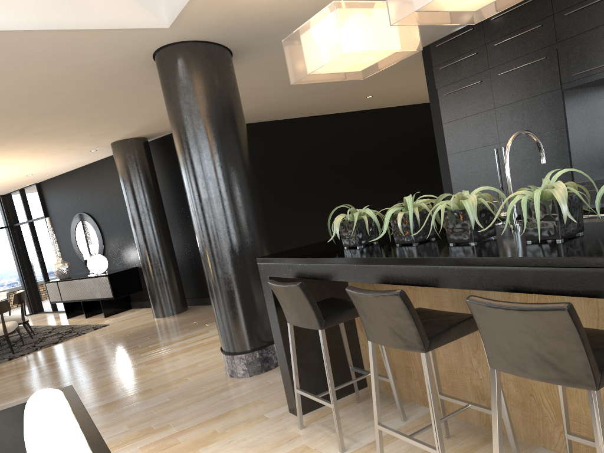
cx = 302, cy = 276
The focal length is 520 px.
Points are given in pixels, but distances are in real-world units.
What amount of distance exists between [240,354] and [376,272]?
2.33m

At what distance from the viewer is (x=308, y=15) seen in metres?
4.01

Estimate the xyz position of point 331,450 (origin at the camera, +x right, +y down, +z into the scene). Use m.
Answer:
(0.16, 0.96, 2.88)

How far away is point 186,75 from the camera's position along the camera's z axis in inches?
160

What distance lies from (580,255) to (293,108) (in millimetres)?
7000

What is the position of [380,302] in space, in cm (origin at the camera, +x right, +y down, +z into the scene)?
(32, 11, 215)

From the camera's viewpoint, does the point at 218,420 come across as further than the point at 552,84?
No

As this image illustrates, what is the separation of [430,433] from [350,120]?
25.0 ft

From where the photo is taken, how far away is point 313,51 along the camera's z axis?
110 inches

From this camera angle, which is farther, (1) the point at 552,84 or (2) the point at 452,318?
(1) the point at 552,84

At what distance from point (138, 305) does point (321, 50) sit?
25.1 ft

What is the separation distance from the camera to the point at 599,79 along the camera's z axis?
4282 mm

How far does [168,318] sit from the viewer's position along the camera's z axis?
795 centimetres

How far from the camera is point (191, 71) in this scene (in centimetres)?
406

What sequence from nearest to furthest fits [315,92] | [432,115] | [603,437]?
[603,437]
[432,115]
[315,92]

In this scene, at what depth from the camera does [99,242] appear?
32.0 ft

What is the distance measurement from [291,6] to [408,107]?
6.94 m

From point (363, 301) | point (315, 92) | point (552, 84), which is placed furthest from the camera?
point (315, 92)

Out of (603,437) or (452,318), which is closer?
(603,437)

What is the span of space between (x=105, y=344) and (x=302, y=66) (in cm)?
524

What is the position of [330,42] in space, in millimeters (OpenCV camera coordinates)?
(146, -1196, 2658)

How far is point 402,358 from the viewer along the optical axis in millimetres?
3259

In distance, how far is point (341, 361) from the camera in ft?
11.7
